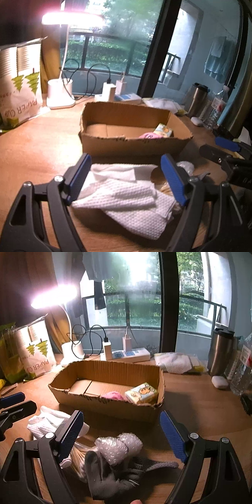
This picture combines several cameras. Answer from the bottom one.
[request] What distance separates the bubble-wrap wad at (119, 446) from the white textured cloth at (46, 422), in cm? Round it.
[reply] They're about 14 cm apart.
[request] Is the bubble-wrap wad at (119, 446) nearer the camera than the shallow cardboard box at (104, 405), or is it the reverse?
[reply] The bubble-wrap wad, by the look of it.
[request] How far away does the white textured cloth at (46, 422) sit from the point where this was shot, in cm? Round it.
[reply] 18 cm or so.
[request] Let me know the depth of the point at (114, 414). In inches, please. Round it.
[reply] I'd say 9 in.
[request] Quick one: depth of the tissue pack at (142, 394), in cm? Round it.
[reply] 26 cm from the camera.
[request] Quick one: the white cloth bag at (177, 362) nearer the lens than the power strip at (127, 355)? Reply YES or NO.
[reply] YES.
